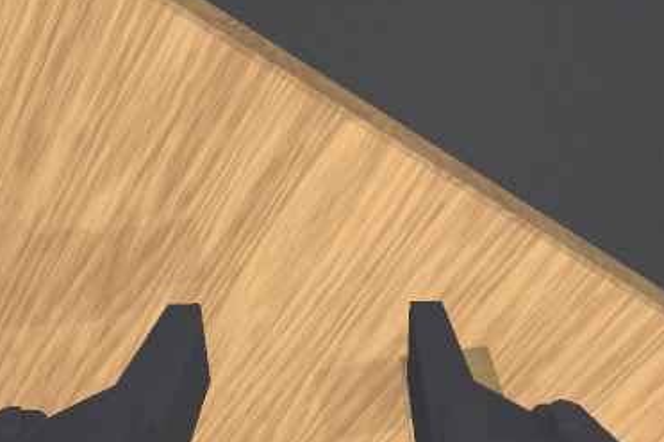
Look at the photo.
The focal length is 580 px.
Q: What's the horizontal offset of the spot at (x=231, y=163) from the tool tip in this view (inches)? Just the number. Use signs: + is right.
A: -1.1
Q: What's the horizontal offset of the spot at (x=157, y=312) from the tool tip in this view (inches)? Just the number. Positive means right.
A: -2.2
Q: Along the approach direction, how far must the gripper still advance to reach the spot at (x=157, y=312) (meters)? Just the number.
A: 0.065
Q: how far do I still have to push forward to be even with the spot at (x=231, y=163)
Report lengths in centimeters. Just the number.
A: 6.6
